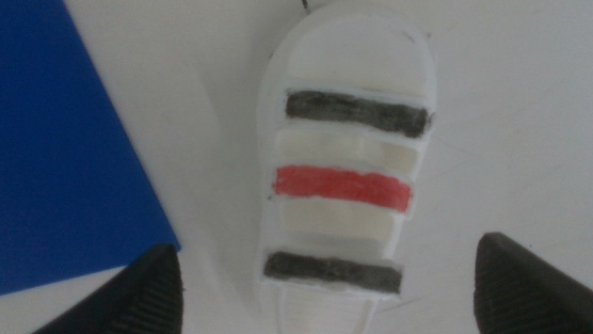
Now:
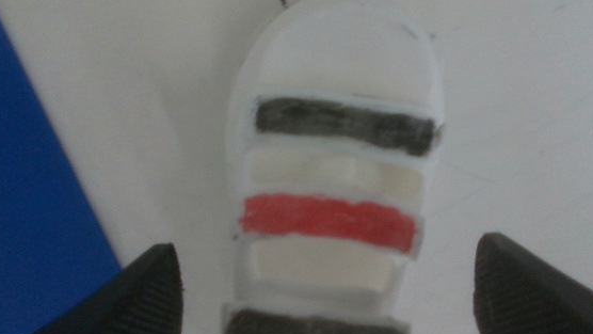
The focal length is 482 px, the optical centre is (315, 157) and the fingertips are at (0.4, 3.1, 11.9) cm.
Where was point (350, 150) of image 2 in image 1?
[360, 133]
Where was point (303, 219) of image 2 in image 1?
[323, 185]
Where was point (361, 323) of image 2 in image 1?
[367, 264]
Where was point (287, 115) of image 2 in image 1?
[311, 104]
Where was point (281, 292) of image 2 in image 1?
[305, 240]
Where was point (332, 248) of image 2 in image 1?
[345, 208]
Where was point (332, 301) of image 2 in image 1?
[345, 247]
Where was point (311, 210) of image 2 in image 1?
[330, 179]
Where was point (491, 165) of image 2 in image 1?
[475, 142]
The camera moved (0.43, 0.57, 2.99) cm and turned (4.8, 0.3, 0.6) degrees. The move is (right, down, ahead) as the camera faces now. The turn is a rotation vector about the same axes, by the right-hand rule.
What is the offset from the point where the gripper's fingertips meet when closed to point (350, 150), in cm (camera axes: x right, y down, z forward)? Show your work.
Match in image 1: (360, 133)
Lens distortion: small
Without the rotation = (360, 133) rotated by (-4.8, -0.3, -0.6) degrees = (357, 173)
Parallax in y = 173 − 150 = 23 px
Pixels from centre = 173 − 157 = 16 px
Depth = (focal length × move down − pixels from centre × move ahead) ÷ parallax = (482 × 0.57 − 16 × 2.99) ÷ 23 = (274.74 − 47.84) ÷ 23 = 226.9 ÷ 23 = 9.9 cm
Right of the camera = (x − centre x) × depth ÷ focal length = (350 − 315) × 9.9 ÷ 482 = 0.7 cm
Down from the camera = (y − centre y) × depth ÷ focal length = (150 − 157) × 9.9 ÷ 482 = -0.1 cm
From the fingertips = (right, down, depth) − fingertips = (0.7, -0.1, 9.9) − (0.4, 3.1, 11.9) = (0.3, -3.2, -2.0) cm
Would the fingertips close on that exact spot? no
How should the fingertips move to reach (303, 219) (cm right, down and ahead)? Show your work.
Match in image 1: (323, 185)
Lens distortion: small
Without the rotation = (323, 185) rotated by (-4.8, -0.3, -0.6) degrees = (321, 226)
Parallax in x = 321 − 303 = 18 px
Pixels from centre = 321 − 315 = 6 px
Depth = (focal length × move right − pixels from centre × move ahead) ÷ parallax = (482 × 0.43 − 6 × 2.99) ÷ 18 = (207.26 − 17.94) ÷ 18 = 189.32 ÷ 18 = 10.5 cm
Right of the camera = (x − centre x) × depth ÷ focal length = (303 − 315) × 10.5 ÷ 482 = -0.3 cm
Down from the camera = (y − centre y) × depth ÷ focal length = (219 − 157) × 10.5 ÷ 482 = 1.4 cm
From the fingertips = (right, down, depth) − fingertips = (-0.3, 1.4, 10.5) − (0.4, 3.1, 11.9) = (-0.7, -1.7, -1.4) cm
Would the fingertips close on that exact spot? no
